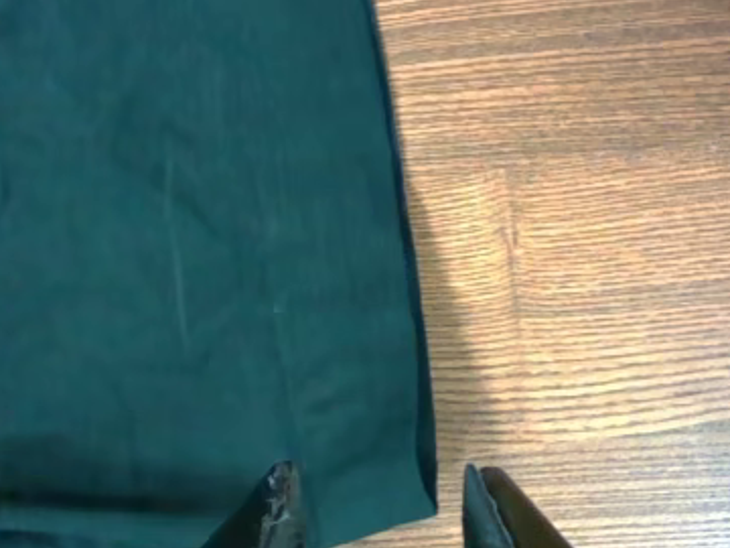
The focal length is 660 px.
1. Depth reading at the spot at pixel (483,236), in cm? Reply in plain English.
It's roughly 24 centimeters from the lens.
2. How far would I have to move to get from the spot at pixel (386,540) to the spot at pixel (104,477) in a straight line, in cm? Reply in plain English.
11 centimeters
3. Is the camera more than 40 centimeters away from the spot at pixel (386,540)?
No
